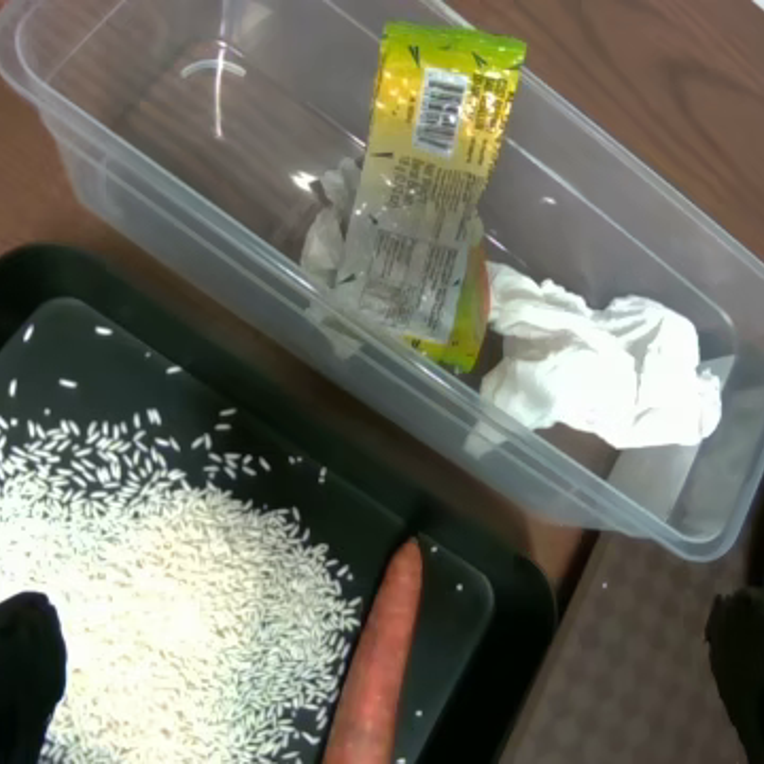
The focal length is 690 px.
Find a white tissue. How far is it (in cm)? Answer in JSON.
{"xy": [597, 372], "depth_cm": 30.8}
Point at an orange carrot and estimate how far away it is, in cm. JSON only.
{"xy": [351, 728], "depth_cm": 27.9}
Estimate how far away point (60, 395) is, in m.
0.287
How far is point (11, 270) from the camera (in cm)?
26.6
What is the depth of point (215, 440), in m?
0.303
